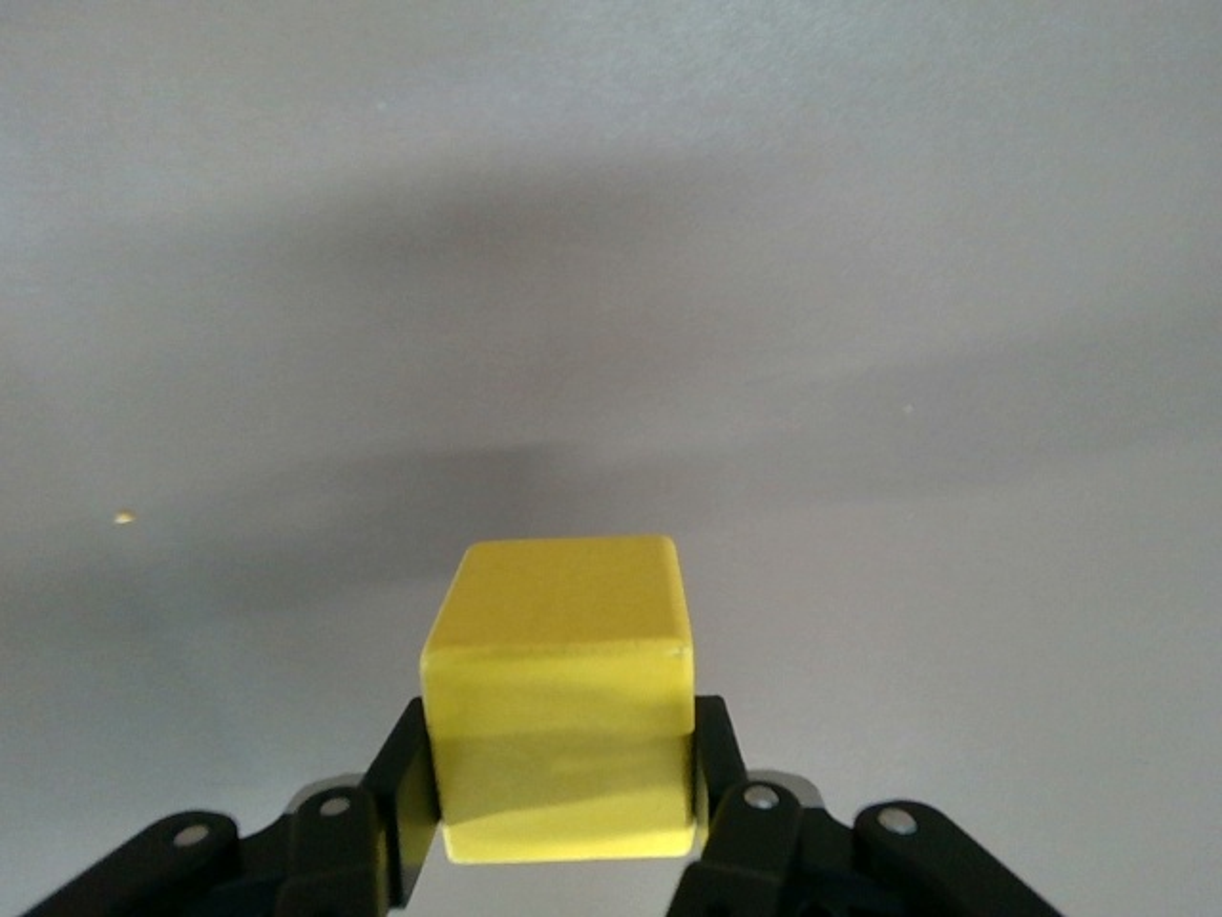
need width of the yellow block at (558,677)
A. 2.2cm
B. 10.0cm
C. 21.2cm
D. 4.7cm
D. 4.7cm
